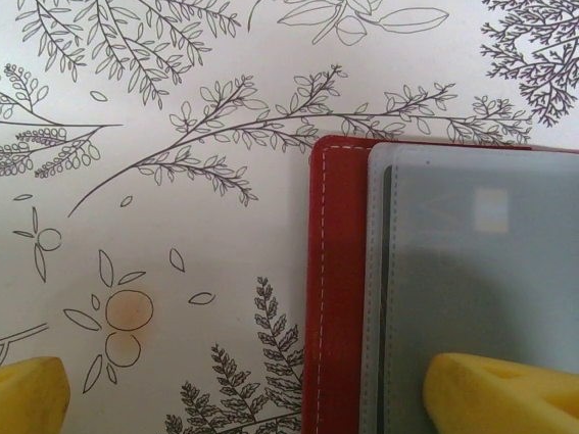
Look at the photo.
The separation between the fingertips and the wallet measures 2.1 in.
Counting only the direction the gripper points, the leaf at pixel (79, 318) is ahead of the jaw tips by 0.6 in.
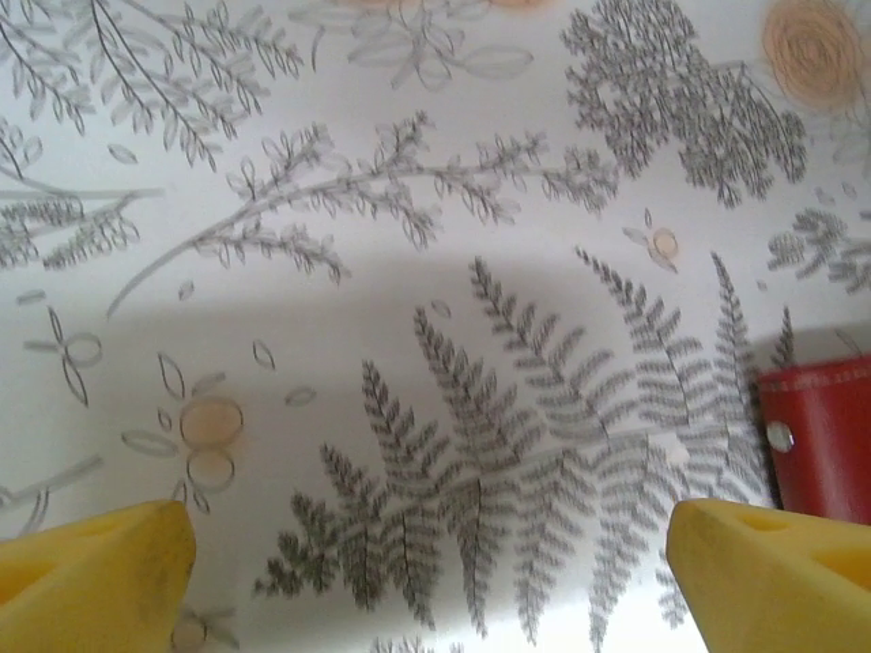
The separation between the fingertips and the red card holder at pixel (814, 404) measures 4.0 in.
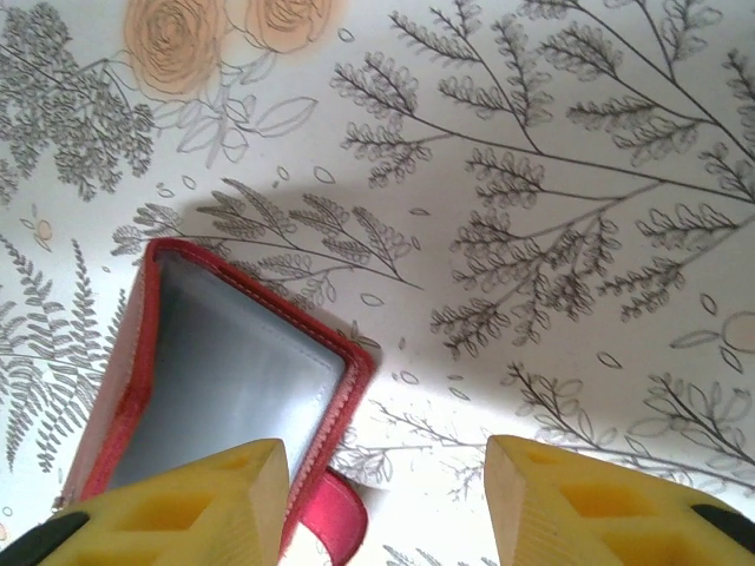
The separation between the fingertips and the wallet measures 2.8 in.
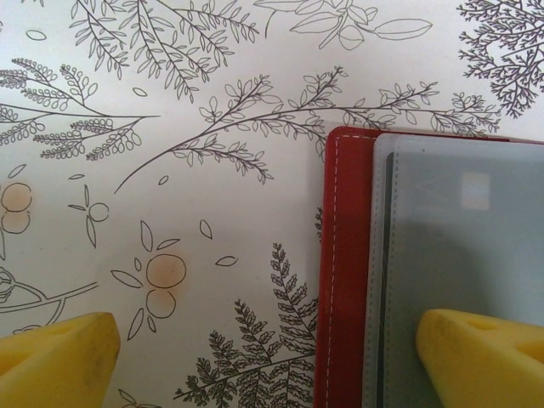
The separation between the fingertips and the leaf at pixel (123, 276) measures 2.1 in.
